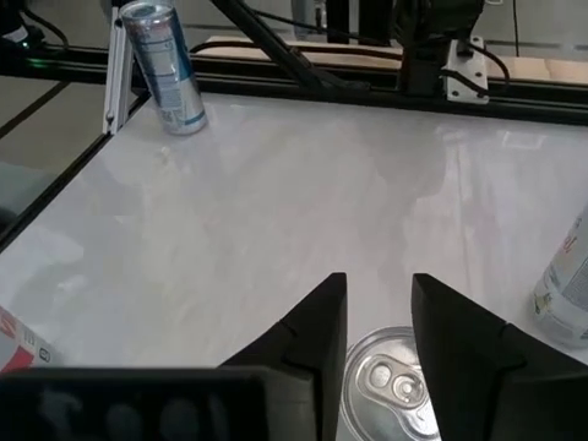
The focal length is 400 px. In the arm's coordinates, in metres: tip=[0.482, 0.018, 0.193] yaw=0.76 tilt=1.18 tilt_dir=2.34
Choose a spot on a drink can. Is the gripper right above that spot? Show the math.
Drink can: pixel (385, 399)
Spot straight below the gripper: (371, 391)
Error right in the picture ≈ 0.005 m
Error up in the picture ≈ -0.003 m
Picture right, in the arm's axes = (cos(yaw), sin(yaw)) = (cos(0.76), sin(0.76)) = (0.725, 0.689)
Picture up, in the arm's axes = (-sin(yaw), cos(yaw)) = (-0.689, 0.725)
Move = error right × picture right + error up × picture up = 0.005 × (0.725, 0.689) + (-0.003) × (-0.689, 0.725) = (0.006, 0.001) m
Target = tip + move = (0.482, 0.018) + (0.006, 0.001) = (0.488, 0.019) m
Distance to move = √(0.006² + 0.001²) = 0.006 m
Lined up (within 0.02 m)? 0.006 < 0.02, so yes
